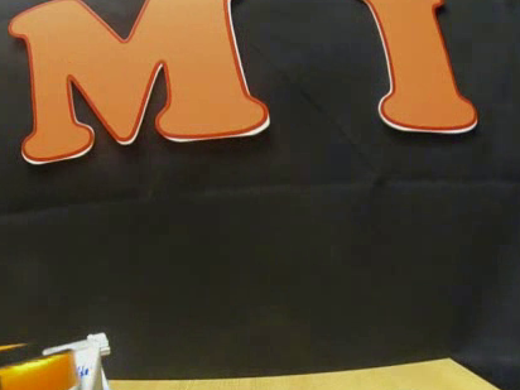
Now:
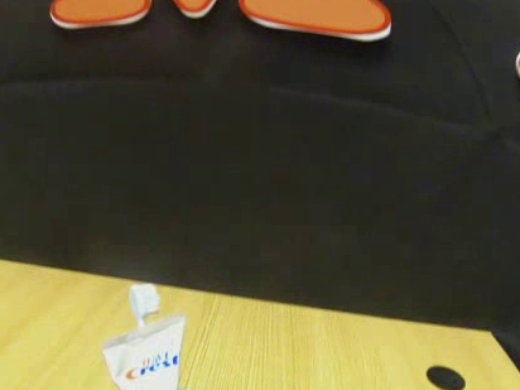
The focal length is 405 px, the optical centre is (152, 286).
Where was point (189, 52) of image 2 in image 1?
[129, 172]
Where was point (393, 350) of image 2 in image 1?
[349, 389]
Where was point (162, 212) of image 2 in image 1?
[128, 312]
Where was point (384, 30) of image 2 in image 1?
[265, 122]
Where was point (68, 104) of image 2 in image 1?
[43, 229]
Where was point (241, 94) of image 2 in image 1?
[172, 203]
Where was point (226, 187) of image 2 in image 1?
[175, 282]
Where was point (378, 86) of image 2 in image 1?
[273, 169]
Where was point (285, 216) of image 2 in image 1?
[228, 297]
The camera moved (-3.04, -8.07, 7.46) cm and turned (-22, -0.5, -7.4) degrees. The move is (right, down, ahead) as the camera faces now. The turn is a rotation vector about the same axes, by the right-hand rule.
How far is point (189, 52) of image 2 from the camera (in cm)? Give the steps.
In image 1: (129, 172)
Lens distortion: too large to triangulate
Depth by eye ≈ 33.2 cm
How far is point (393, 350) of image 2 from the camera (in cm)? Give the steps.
In image 1: (349, 389)
Lens distortion: too large to triangulate
Depth by eye ≈ 39.4 cm
